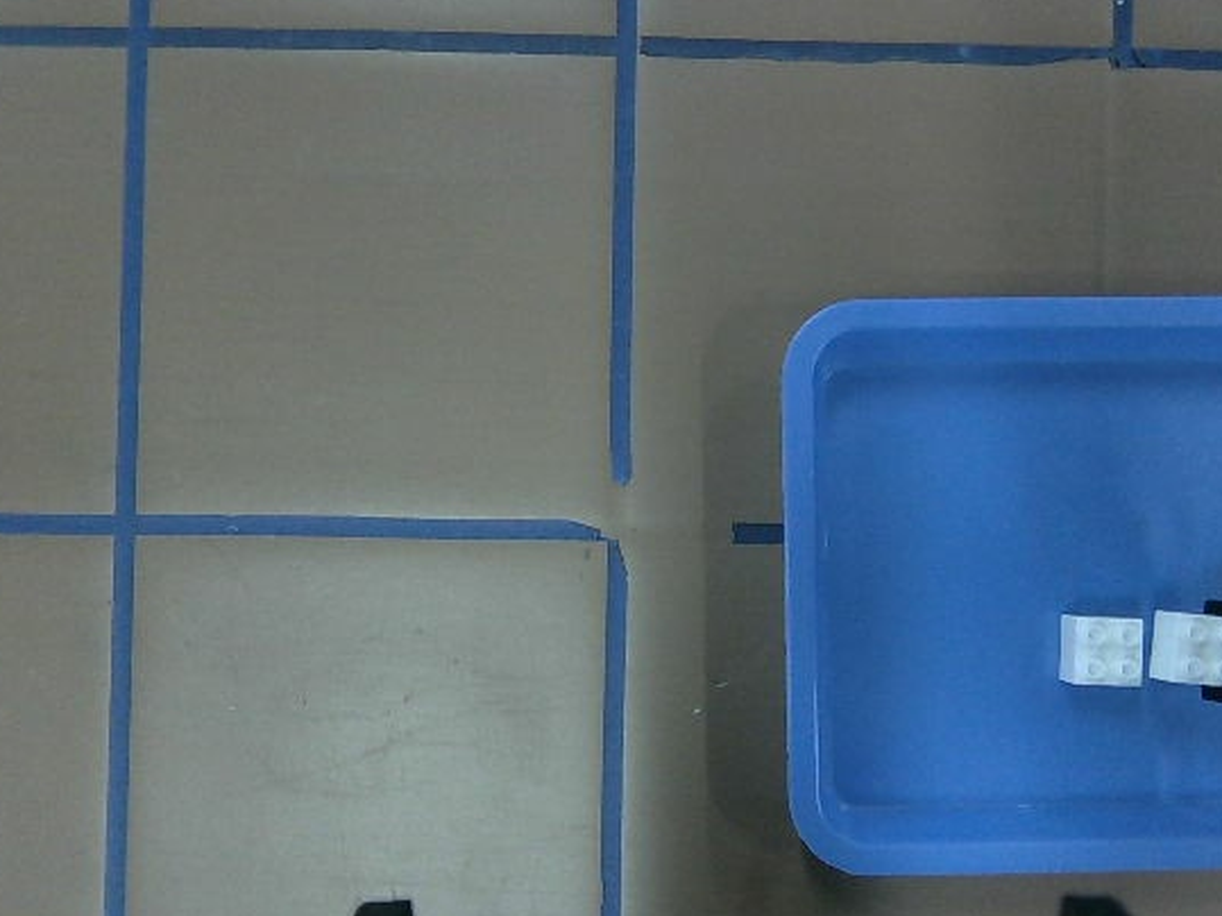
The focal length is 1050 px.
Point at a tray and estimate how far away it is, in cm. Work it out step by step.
Pixel: (951, 735)
Endpoints: (1080, 301), (1085, 872)
Size in the image = √((1085 − 1080)² + (872 − 301)²) = 571 px
Actual size ≈ 26.6 cm
Distance = focal length × actual size ÷ size in the image = 1050 × 26.6 ÷ 571 = 48.9 cm
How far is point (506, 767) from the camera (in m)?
0.521
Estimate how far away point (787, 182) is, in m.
0.527
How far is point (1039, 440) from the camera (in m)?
0.516
